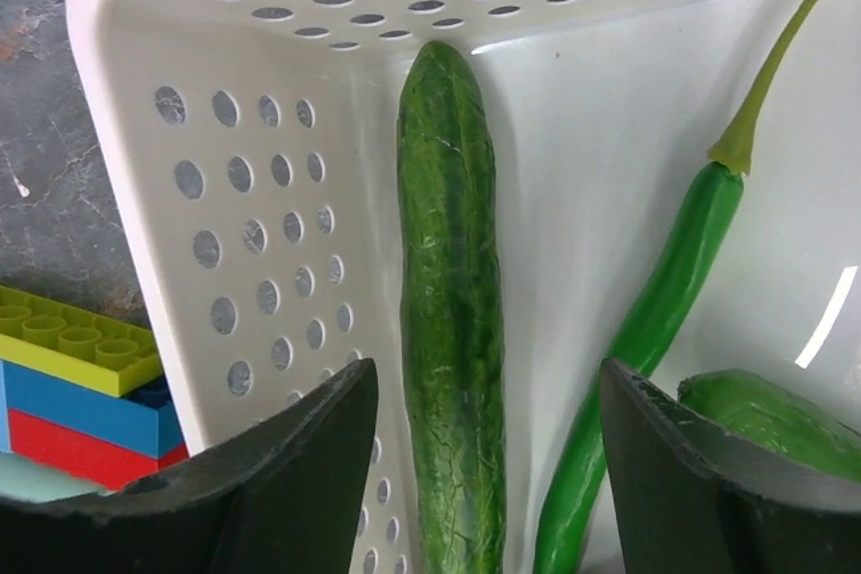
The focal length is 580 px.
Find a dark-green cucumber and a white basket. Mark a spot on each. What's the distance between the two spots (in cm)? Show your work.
Dark-green cucumber: at (445, 161), depth ≈ 14.9 cm
White basket: at (616, 68), depth ≈ 15.5 cm
Gap across the image ≈ 5.3 cm
Depth gap = 15.5 - 14.9 = 0.6 cm
Distance = √(gap across the image² + depth gap²) = √(5.3² + 0.6²) = 5.3 cm
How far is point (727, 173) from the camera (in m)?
0.146
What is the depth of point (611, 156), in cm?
16.1
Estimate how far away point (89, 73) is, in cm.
10.2
